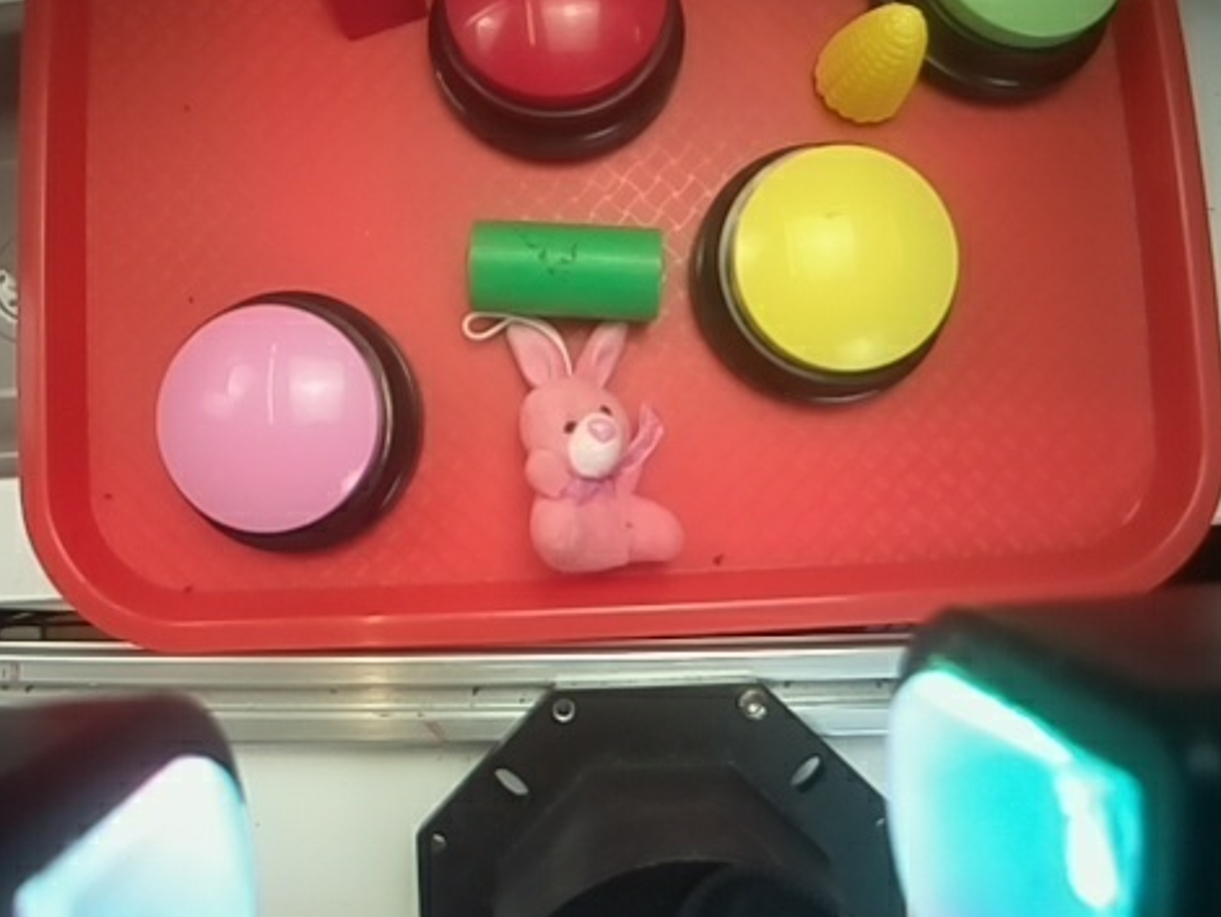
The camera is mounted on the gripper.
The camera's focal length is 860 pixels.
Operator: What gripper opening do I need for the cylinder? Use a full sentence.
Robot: To grasp the cylinder, the gripper must open about 3.0 centimetres.
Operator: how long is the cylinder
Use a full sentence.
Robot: The maximum extent of the cylinder is roughly 6.2 centimetres.
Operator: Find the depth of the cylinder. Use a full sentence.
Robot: Seen from the camera, the cylinder lies at a depth of 27.1 centimetres.
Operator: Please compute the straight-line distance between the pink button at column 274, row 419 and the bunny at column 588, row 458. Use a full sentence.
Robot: The real-world distance between the pink button and the bunny is approximately 9.7 centimetres.
